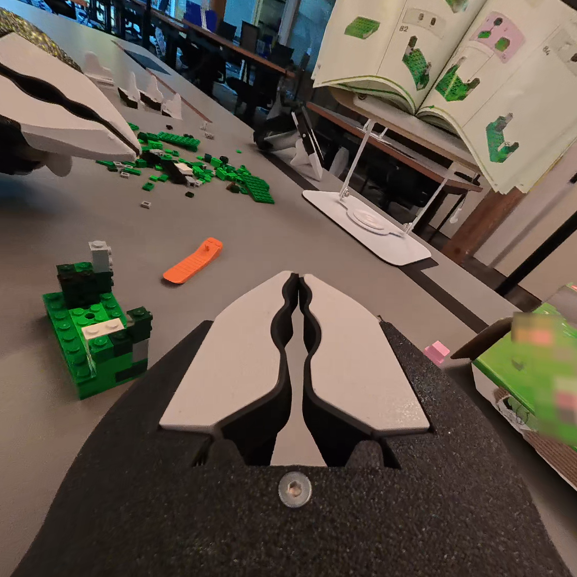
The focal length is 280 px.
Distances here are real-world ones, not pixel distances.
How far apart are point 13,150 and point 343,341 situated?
24.2cm

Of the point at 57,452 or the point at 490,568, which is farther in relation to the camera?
the point at 57,452

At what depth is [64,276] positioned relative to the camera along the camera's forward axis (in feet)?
0.496

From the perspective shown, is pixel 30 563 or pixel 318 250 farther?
pixel 318 250

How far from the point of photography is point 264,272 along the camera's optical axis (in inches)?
11.17

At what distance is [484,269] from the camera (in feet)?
10.139

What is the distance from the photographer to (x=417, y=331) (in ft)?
0.981

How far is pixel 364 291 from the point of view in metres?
0.324

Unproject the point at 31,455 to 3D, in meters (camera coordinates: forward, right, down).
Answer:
(0.122, -0.110, 0.072)

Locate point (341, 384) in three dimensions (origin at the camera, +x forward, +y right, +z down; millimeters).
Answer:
(72, 14, 25)

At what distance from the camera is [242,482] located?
49mm

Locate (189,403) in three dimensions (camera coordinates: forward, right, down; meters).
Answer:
(0.068, -0.024, 0.028)

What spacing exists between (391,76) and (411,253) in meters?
0.249

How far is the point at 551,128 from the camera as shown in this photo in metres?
0.342

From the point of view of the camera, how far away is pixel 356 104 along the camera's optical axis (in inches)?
16.34

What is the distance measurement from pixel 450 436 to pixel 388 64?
1.385 ft

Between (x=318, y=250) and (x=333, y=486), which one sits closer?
(x=333, y=486)

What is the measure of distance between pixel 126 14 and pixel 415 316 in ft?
23.256

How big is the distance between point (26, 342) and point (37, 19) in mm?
1388

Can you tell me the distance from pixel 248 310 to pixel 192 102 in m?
1.009

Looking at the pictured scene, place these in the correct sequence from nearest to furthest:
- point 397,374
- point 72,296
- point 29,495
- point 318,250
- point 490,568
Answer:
1. point 490,568
2. point 397,374
3. point 29,495
4. point 72,296
5. point 318,250

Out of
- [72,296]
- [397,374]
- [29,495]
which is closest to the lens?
[397,374]

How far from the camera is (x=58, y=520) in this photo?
0.160ft
